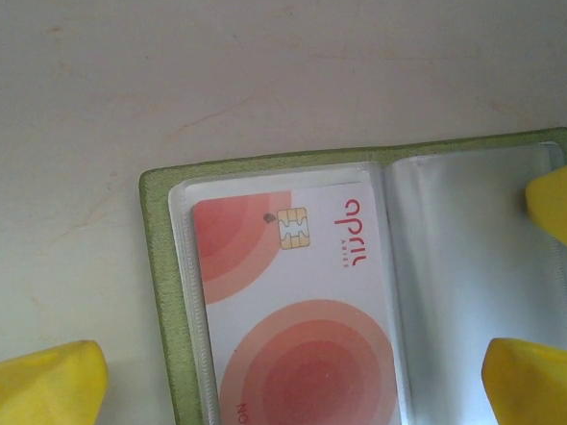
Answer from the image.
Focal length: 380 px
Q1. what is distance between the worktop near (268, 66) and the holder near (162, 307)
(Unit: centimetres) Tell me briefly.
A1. Straight line: 8.2 centimetres.

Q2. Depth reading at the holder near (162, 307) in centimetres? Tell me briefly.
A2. It's roughly 11.1 centimetres from the lens.

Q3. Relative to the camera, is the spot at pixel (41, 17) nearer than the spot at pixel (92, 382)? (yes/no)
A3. no

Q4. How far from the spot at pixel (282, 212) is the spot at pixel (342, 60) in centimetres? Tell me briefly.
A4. ~5.8 centimetres

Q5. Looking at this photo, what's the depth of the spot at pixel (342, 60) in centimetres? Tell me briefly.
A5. The spot at pixel (342, 60) sits about 12.8 centimetres away.

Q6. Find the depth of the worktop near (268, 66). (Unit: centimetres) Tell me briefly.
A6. It's about 12.3 centimetres away.

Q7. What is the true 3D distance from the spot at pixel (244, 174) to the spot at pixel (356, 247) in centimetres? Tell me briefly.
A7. roughly 4.1 centimetres

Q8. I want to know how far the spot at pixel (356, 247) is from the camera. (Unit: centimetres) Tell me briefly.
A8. 11.7 centimetres or so.

